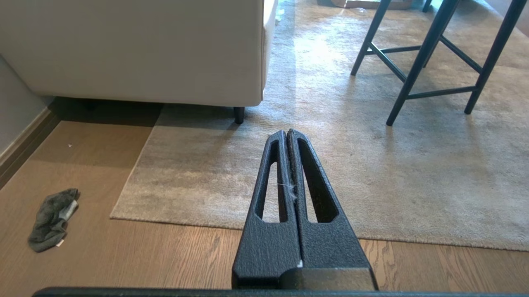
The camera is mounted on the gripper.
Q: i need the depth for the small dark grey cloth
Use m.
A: 0.805 m
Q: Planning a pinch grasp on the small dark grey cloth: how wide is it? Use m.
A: 0.081 m
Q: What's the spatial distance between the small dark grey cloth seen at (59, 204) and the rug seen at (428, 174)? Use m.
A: 1.215 m
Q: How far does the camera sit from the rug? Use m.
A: 0.937 m
